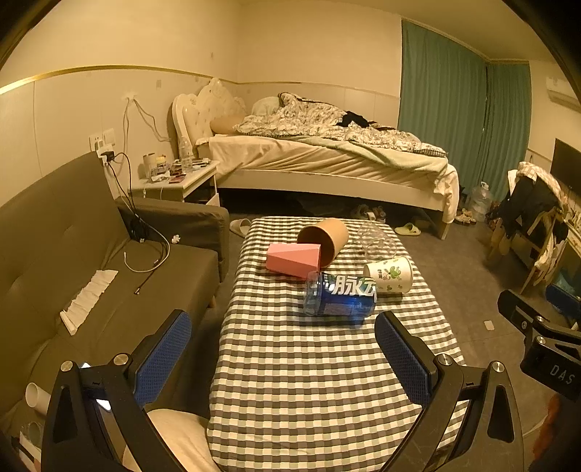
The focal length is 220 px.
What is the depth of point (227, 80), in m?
1.995
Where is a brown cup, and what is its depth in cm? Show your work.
Position in the image: (329, 233)
Edges: (312, 224), (338, 252)
Size in pixels = √((338 - 312)² + (252 - 224)²) = 38 px
Actual size ≈ 7.3 cm
Distance = focal length × actual size / size in pixels = 220 × 7.3 / 38 = 42.3 cm
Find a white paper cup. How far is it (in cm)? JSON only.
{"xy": [392, 276], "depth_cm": 35.8}
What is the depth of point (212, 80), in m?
1.616
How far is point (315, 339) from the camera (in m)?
0.318
